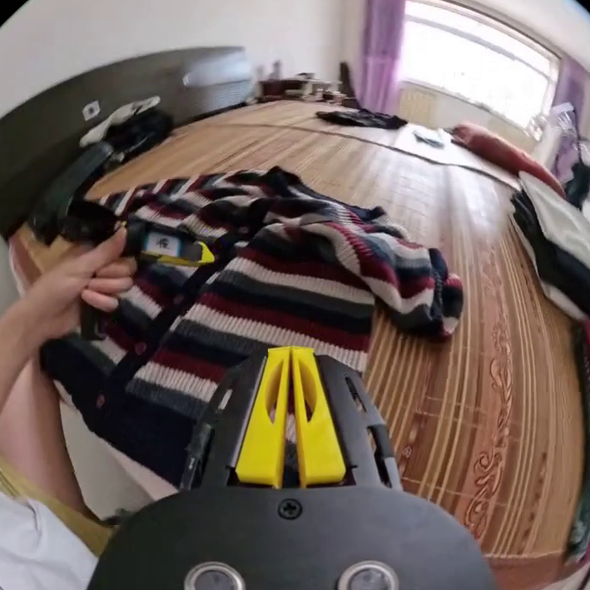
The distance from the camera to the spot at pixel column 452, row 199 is 53.6 cm.
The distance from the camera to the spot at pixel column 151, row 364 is 25.9 cm.
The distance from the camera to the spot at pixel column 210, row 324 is 28.7 cm.
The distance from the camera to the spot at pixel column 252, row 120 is 106.9 cm.
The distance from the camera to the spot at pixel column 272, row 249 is 36.0 cm.
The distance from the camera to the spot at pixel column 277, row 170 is 51.7 cm.
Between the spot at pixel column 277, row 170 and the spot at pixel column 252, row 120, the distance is 87.4 cm.
